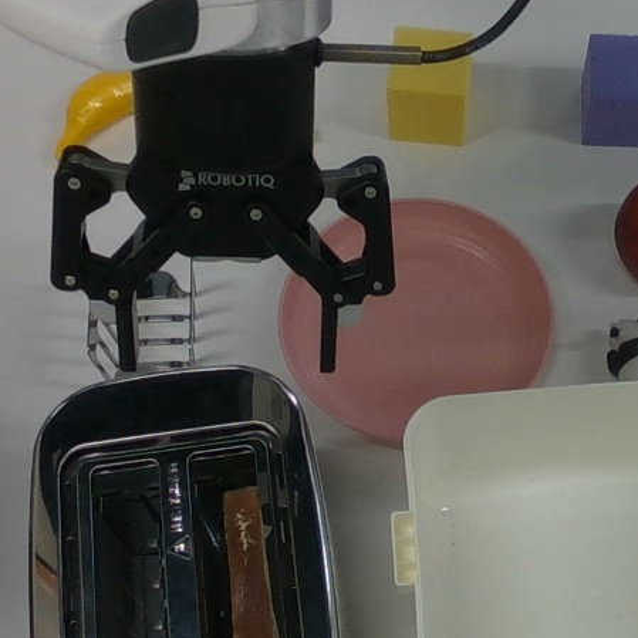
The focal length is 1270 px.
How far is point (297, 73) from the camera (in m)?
0.51
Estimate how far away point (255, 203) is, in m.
0.54
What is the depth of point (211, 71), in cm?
48.7
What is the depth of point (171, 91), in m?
0.49
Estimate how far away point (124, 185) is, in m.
0.54
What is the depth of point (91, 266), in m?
0.56
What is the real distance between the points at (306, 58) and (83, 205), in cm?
11.7
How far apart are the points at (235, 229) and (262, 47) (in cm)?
8.9
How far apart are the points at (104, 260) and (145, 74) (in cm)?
10.5
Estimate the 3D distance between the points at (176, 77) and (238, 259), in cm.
10.0
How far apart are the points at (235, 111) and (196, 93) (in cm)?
1.6
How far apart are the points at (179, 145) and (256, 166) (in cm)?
3.1
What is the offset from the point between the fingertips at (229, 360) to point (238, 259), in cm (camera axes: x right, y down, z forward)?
1.1, -4.4, -3.9
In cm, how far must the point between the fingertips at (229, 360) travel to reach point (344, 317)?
6.1
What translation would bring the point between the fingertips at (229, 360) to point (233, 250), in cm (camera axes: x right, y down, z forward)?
1.1, -4.8, -4.5
